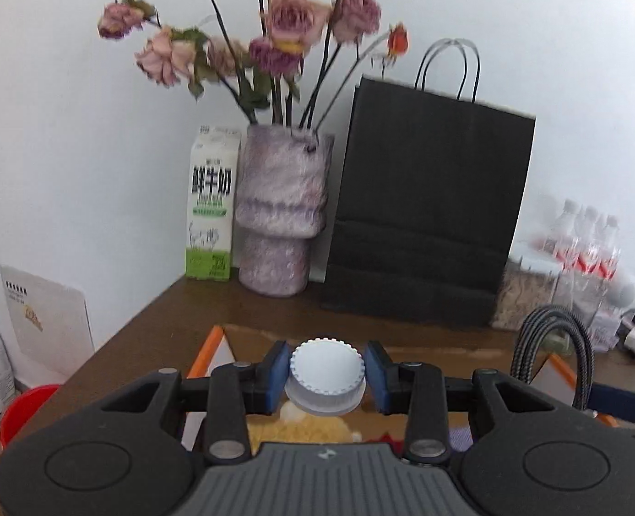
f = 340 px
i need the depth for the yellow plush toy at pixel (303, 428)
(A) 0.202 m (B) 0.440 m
(A)
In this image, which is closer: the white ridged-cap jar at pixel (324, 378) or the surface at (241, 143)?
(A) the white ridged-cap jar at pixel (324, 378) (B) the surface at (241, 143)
(A)
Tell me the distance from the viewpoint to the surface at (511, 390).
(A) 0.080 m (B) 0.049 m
(A)
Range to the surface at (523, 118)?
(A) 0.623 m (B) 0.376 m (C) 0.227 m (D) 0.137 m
(B)
